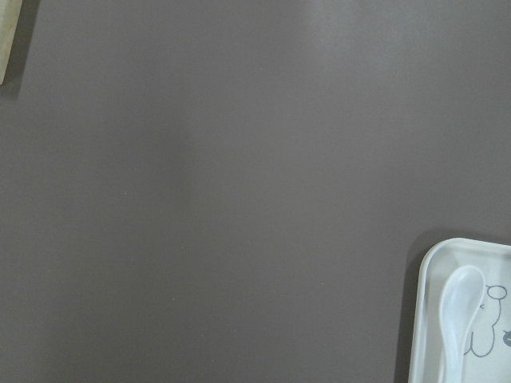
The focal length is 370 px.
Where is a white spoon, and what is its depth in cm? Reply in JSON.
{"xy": [464, 289], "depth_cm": 30.8}
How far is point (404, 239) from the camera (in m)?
0.322
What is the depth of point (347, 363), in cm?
30.4
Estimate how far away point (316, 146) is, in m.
0.319
